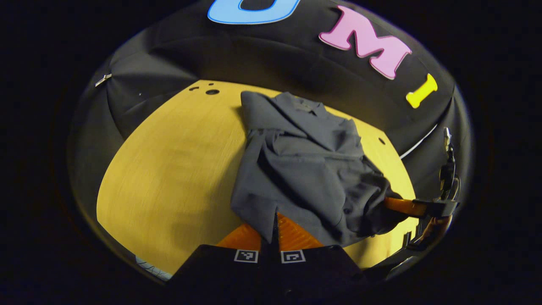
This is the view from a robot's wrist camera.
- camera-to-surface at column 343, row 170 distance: 28.9cm.
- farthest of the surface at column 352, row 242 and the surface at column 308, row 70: The surface at column 308, row 70.
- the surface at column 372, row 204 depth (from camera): 20.5cm.
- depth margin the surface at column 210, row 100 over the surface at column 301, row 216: 19.6cm.
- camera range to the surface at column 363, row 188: 23.9cm.
